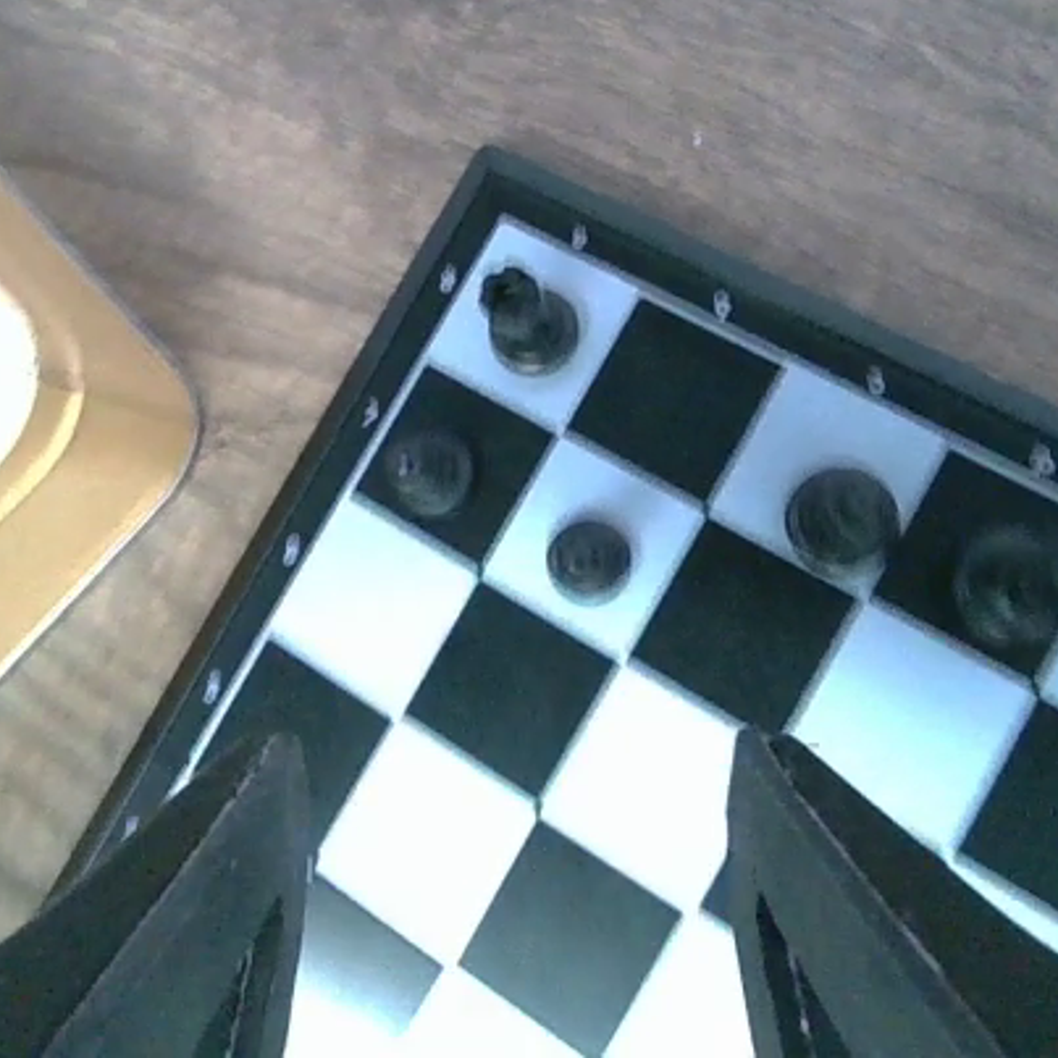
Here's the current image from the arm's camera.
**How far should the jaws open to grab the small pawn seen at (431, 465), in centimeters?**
1.7 cm

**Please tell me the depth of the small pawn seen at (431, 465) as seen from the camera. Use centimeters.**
20.0 cm

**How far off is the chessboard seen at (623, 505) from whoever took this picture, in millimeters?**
194 mm

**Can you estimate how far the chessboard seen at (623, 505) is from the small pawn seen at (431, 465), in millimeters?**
38 mm

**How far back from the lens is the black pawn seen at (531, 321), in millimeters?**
180 mm

